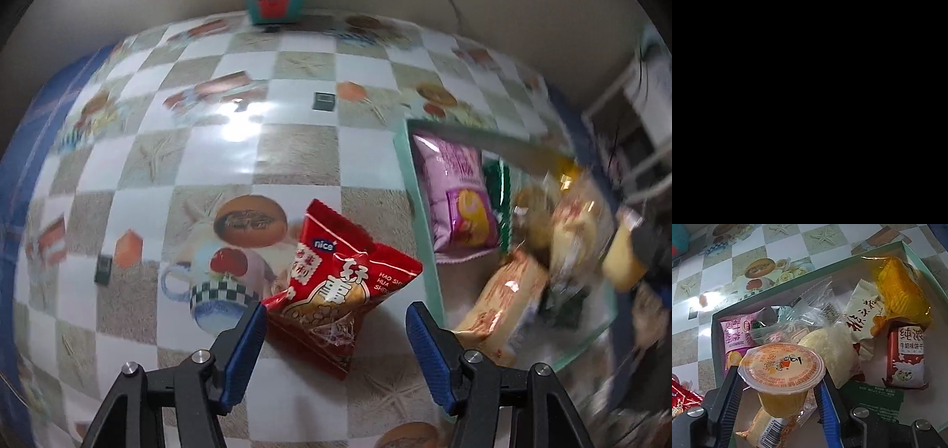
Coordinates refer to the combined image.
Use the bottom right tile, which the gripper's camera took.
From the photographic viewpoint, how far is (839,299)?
0.28 meters

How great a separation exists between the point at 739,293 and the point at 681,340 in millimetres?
126

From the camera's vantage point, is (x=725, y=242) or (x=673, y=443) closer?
(x=673, y=443)

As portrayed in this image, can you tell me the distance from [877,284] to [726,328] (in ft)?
0.65

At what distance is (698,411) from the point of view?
2.92 inches

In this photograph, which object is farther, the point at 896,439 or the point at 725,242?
the point at 725,242

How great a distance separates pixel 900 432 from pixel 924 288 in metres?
0.24

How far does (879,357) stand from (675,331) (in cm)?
32.1

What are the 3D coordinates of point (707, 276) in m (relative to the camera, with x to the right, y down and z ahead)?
(-0.187, -0.109, 0.351)

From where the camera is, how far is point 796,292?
288 mm

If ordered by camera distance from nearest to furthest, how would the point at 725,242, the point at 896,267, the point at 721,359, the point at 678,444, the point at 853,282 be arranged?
the point at 678,444 < the point at 896,267 < the point at 721,359 < the point at 853,282 < the point at 725,242

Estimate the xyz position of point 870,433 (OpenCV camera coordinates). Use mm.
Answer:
(23, 36, 71)

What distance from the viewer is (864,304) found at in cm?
24.9

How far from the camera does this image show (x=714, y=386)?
0.27m

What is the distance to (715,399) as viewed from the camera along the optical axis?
3.39 inches

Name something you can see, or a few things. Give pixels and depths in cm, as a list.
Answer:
- yellow packet (901, 285): 21.3 cm
- round bun (835, 348): 16.9 cm
- red carton (905, 358): 20.9 cm
- pink packet (734, 338): 24.3 cm
- orange jelly cup (782, 366): 11.7 cm
- red packet (676, 399): 22.8 cm

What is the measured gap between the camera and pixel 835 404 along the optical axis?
8.8 cm

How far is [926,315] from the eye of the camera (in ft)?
0.68
